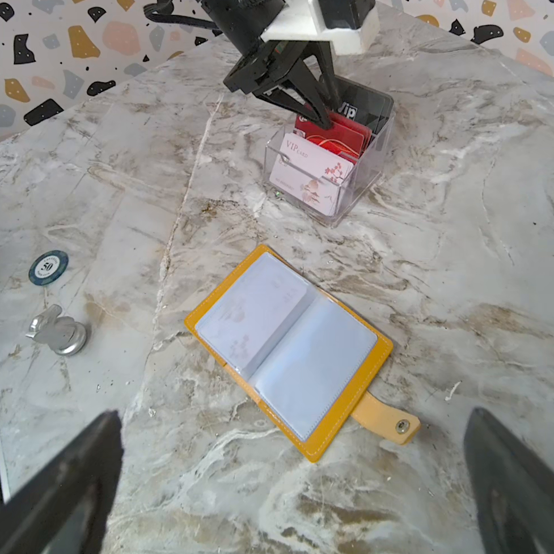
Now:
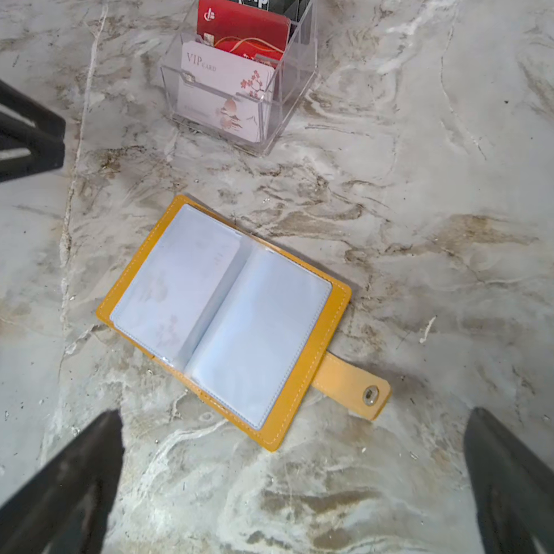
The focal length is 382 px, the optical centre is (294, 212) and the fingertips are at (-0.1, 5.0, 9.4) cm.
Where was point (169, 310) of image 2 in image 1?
[243, 330]
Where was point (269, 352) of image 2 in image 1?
[319, 380]
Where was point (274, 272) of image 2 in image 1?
[331, 318]
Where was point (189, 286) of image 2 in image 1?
[262, 315]
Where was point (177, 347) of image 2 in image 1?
[246, 360]
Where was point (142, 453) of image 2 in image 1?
[204, 442]
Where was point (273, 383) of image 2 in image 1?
[319, 406]
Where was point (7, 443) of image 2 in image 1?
[95, 410]
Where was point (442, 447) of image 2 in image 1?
[455, 490]
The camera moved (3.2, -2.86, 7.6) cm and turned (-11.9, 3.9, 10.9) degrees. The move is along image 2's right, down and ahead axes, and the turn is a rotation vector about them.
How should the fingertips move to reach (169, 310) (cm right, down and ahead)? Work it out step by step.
In image 1: (243, 330)
Lens distortion: small
With the camera's turn undone = (243, 330) rotated by (11.9, -3.9, -10.9) degrees = (234, 258)
Disparity in x = 234 - 169 = 65 px
Pixels from centre = 234 - 294 = -60 px
Depth = (focal length * move right - pixels from centre * move ahead) / disparity = (382 * 3.2 - (-60) * 7.6) / 65 = (1222.4 - (-456)) / 65 = 1678.4 / 65 = 25.8 cm
Right of the camera ~ -8.5 cm
Down from the camera ~ 6.2 cm
From the fingertips = (right, down, depth) - fingertips = (-8.5, 6.2, 25.8) - (-0.1, 5.0, 9.4) = (-8.4, 1.2, 16.4) cm
Between the fingers? no
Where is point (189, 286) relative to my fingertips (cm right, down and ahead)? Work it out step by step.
In image 1: (262, 315)
Lens distortion: small
With the camera's turn undone = (262, 315) rotated by (11.9, -3.9, -10.9) degrees = (249, 241)
Disparity in x = 249 - 189 = 60 px
Pixels from centre = 249 - 294 = -45 px
Depth = (focal length * move right - pixels from centre * move ahead) / disparity = (382 * 3.2 - (-45) * 7.6) / 60 = (1222.4 - (-342)) / 60 = 1564.4 / 60 = 26.1 cm
Right of the camera ~ -7.1 cm
Down from the camera ~ 4.8 cm
From the fingertips = (right, down, depth) - fingertips = (-7.1, 4.8, 26.1) - (-0.1, 5.0, 9.4) = (-7.0, -0.2, 16.7) cm
Between the fingers? no
